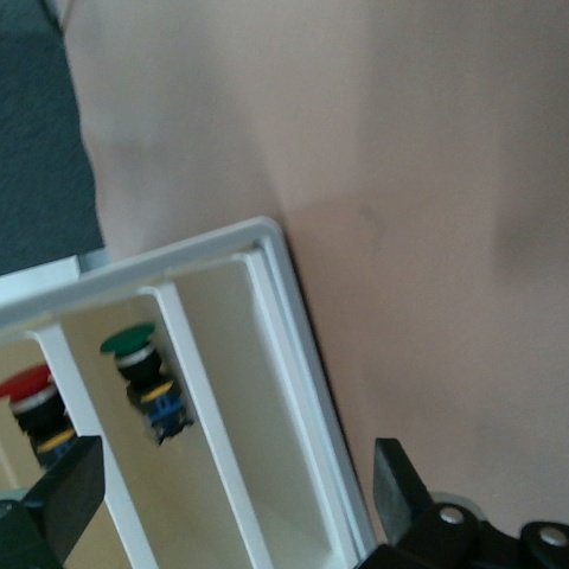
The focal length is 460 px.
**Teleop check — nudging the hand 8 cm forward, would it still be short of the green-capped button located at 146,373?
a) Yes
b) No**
a)

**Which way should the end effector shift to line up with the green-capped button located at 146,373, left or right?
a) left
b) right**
a)

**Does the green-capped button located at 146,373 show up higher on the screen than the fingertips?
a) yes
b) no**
a)

